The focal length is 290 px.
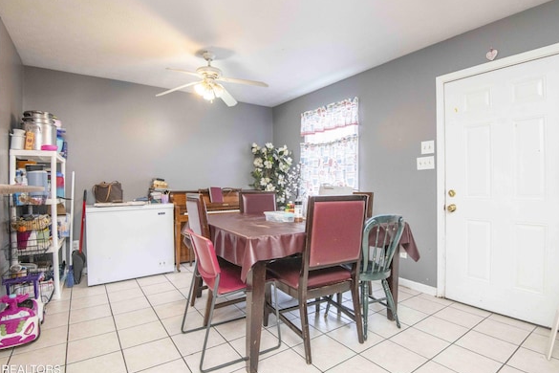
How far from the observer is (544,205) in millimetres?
2332

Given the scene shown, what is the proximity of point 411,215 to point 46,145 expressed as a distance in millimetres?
3835

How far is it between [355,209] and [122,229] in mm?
2829

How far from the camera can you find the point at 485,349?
2.04 meters

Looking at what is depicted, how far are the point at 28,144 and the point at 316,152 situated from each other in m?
3.42

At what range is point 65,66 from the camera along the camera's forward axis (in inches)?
138

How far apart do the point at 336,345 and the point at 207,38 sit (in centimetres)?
289

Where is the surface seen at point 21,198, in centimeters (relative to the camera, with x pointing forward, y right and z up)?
(271, -240, -11)

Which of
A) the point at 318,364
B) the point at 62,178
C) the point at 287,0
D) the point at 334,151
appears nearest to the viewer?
the point at 318,364

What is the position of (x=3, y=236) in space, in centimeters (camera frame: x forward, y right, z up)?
(245, -233, -42)

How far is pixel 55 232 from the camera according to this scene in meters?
2.86

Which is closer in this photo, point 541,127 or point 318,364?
point 318,364

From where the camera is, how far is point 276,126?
5.40m

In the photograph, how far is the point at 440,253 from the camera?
2.96m

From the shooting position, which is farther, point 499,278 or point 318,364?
point 499,278

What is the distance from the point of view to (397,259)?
242 cm

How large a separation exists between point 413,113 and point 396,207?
106cm

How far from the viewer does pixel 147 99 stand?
4.23 meters

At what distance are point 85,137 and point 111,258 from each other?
65.4 inches

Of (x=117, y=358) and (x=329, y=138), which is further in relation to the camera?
(x=329, y=138)

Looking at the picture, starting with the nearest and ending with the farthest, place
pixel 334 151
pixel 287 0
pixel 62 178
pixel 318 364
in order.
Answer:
pixel 318 364 < pixel 287 0 < pixel 62 178 < pixel 334 151

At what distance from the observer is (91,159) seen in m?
3.85

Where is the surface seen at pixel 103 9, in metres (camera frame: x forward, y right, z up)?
(2.34, -1.42, 1.43)
